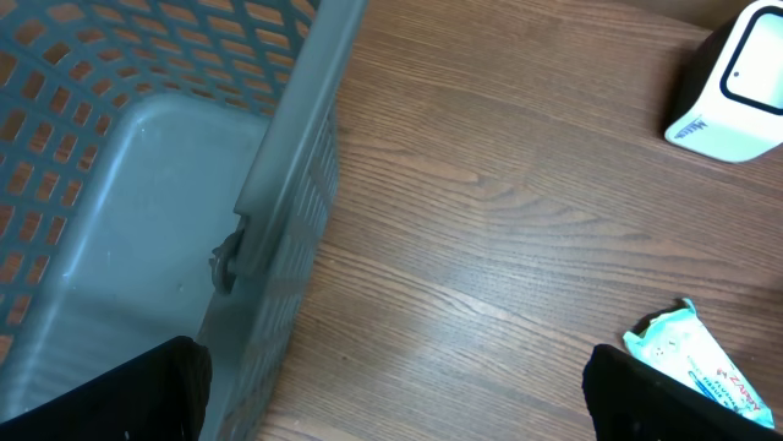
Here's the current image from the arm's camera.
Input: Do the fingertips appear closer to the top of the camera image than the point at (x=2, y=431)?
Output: yes
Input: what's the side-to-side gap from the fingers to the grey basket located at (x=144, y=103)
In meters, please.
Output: left 0.250m
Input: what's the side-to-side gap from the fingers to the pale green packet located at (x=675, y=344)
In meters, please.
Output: right 0.266m
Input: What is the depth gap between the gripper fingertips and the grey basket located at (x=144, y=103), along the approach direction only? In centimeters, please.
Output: approximately 33.7cm
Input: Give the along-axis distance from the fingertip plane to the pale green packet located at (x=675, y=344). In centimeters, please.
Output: approximately 21.1cm
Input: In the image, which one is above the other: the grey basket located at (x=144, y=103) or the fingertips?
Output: the grey basket located at (x=144, y=103)
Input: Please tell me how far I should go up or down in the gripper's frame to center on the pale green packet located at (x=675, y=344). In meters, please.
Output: down 0.193m
